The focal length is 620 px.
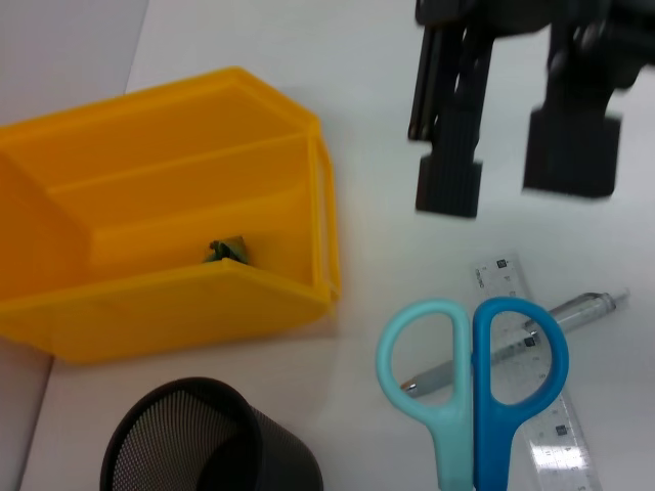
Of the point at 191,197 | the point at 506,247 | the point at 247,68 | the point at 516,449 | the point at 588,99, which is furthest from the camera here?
the point at 247,68

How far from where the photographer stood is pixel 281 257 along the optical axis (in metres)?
0.448

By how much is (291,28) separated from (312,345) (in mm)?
300

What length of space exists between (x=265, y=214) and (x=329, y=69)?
0.143 m

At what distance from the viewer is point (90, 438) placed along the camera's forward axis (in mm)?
425

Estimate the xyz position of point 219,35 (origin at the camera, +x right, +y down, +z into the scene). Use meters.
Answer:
(-0.093, -0.198, 0.581)

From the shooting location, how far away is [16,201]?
42.5 cm

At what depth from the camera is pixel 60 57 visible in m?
0.503

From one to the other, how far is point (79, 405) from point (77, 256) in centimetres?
11.2

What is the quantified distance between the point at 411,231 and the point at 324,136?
11.5 cm

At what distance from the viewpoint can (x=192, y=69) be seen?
0.571 meters

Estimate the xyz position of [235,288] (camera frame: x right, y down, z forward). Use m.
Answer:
(-0.045, 0.022, 0.334)

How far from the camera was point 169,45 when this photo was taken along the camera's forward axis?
23.41 inches

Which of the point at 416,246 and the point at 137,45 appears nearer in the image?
the point at 416,246

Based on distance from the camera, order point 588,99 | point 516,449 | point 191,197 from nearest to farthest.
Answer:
point 588,99
point 516,449
point 191,197

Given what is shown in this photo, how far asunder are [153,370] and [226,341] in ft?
0.185

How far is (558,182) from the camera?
0.197 metres

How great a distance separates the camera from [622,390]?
344mm

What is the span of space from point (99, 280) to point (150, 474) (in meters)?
0.198

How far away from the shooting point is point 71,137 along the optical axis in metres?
0.410

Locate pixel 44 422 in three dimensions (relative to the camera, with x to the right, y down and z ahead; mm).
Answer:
(-193, 123, 441)

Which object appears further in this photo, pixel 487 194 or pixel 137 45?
pixel 137 45

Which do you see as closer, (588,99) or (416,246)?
(588,99)
